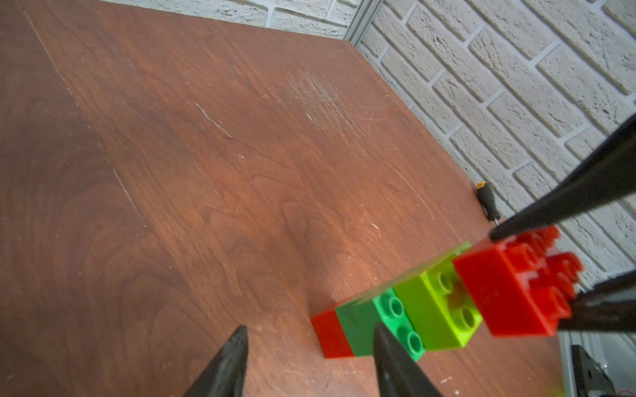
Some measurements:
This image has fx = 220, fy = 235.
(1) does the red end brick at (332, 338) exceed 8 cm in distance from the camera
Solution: yep
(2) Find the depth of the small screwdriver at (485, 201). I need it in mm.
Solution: 464 mm
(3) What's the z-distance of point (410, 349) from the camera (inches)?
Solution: 4.0 in
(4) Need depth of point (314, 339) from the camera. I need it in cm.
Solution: 18.0 cm
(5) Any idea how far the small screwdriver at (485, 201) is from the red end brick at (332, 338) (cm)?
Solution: 46.8 cm
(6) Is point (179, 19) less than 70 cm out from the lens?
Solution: yep
